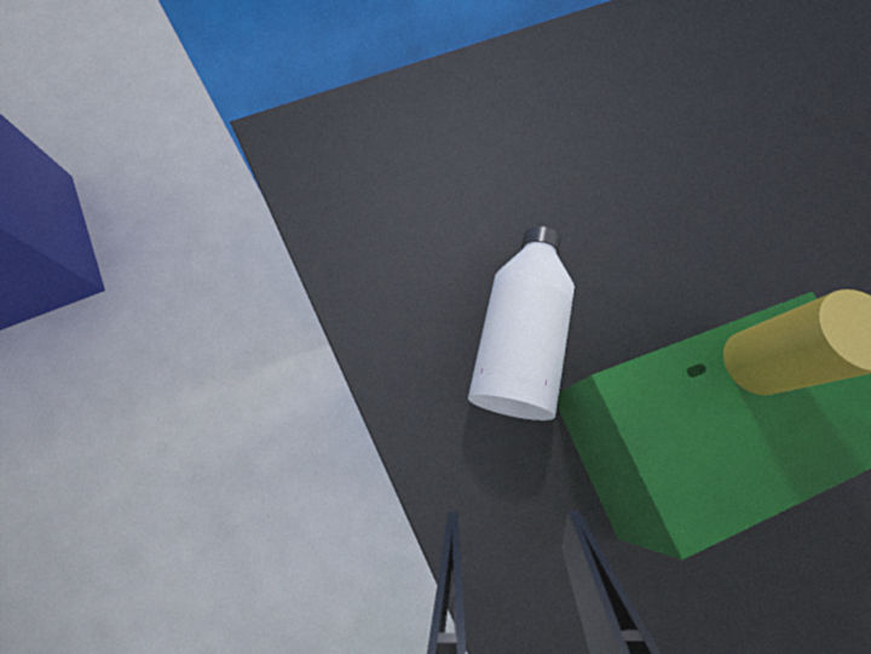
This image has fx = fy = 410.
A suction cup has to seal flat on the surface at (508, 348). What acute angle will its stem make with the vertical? about 27 deg
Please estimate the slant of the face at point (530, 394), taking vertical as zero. about 81 deg
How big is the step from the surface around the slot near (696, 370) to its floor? about 0.7 centimetres
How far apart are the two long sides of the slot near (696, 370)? about 0.7 centimetres
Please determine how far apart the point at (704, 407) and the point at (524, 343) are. about 11.5 centimetres
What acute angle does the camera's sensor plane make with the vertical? about 70 deg
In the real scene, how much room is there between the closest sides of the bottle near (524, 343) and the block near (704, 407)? about 0.6 centimetres
